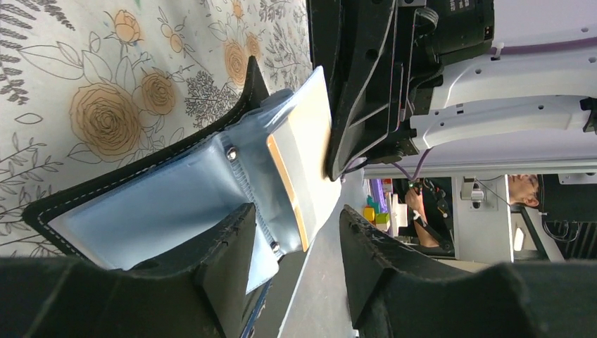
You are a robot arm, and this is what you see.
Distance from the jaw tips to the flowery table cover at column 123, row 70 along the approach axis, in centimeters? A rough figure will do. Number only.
7
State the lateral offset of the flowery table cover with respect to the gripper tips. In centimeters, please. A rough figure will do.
10 left
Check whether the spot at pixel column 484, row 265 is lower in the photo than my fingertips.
yes
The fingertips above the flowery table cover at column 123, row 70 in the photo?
no
